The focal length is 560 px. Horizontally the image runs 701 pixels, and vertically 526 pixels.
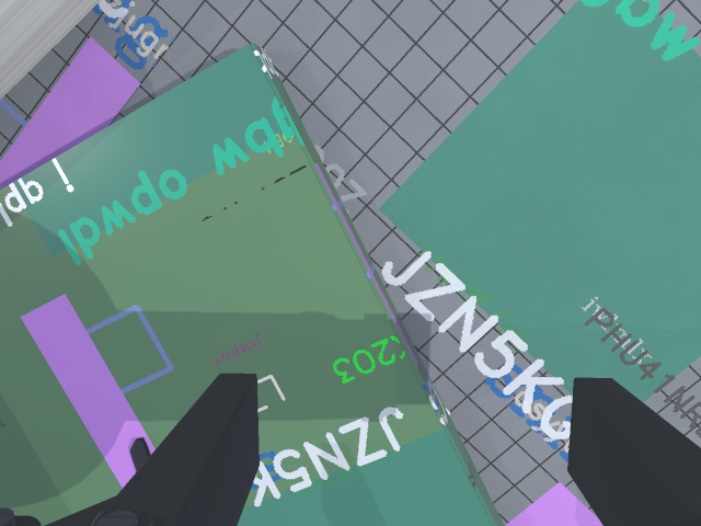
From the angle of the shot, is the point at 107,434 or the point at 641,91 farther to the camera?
the point at 107,434

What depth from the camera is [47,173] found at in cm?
16.9

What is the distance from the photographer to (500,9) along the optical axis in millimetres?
158

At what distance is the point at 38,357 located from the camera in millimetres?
182

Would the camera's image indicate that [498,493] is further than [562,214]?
Yes

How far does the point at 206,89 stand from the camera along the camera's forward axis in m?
0.158

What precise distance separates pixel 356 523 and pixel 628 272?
0.115m

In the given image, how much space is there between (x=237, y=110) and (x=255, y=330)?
0.065 metres

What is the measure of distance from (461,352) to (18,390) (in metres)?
0.147

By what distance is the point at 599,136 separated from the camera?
16.2 centimetres

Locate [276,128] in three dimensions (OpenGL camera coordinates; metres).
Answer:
(-0.021, 0.038, -0.158)

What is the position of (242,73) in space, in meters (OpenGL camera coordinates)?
(-0.030, 0.053, -0.156)

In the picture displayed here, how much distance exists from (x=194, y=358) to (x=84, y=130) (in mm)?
81

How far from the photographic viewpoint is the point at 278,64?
169mm

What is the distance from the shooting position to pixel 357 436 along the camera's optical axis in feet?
0.569

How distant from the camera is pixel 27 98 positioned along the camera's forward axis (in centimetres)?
18.1

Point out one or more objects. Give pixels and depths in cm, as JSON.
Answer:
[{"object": "book", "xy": [205, 290], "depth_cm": 17.0}]

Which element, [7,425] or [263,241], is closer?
[263,241]
